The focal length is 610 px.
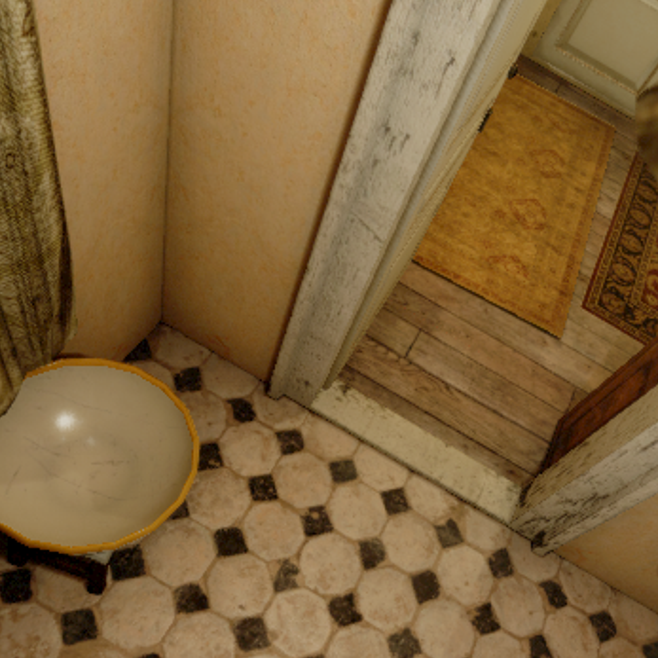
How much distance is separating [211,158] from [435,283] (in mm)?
1808

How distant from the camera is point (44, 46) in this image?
154cm

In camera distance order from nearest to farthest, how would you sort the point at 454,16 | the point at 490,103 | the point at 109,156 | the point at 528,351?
the point at 454,16, the point at 109,156, the point at 490,103, the point at 528,351

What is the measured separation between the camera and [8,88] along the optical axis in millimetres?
1272

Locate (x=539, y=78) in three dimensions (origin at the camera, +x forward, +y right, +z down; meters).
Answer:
(5.56, 1.78, -2.04)

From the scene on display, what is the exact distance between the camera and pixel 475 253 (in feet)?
12.8

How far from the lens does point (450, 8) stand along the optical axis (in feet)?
5.21

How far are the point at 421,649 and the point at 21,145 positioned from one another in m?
2.18

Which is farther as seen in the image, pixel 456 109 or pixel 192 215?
pixel 192 215

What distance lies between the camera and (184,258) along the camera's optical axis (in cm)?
262

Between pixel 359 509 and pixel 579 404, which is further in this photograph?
pixel 579 404

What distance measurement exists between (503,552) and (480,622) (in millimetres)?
367

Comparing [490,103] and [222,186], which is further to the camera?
[490,103]

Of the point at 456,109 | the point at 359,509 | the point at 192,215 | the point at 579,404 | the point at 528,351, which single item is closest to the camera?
the point at 456,109

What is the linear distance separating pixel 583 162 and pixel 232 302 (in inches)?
136

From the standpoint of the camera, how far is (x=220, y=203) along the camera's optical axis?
7.65 ft

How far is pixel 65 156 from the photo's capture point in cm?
178

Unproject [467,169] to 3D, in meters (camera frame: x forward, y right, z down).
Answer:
(4.43, 0.96, -1.05)

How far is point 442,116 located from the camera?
5.87 feet

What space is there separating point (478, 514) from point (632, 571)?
0.72m

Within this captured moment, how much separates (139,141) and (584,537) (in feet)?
7.76

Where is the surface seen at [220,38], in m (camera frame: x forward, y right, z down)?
(1.93, -0.31, -0.80)

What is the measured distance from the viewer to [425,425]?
3.01m
